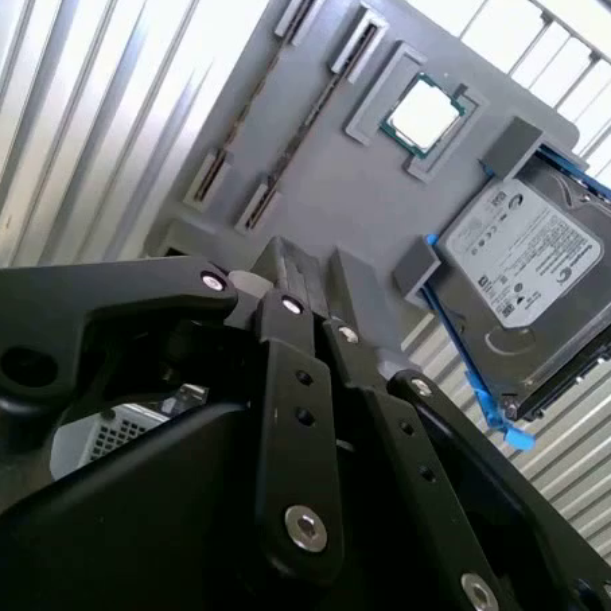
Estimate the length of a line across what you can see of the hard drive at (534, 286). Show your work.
Real size ≈ 10.0 cm
Endpoints: (473, 362), (605, 201)
Apparent size = √((605 − 473)² + (362 − 201)²) = 208 px
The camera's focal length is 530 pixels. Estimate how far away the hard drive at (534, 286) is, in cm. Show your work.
Depth = focal length × real size / apparent size = 530 × 10.0 / 208 = 25.5 cm
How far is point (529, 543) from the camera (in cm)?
8.3
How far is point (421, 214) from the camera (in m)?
0.35
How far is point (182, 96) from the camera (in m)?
0.32
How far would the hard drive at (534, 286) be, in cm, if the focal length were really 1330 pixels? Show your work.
Depth = focal length × real size / apparent size = 1330 × 10.0 / 208 = 63.9 cm
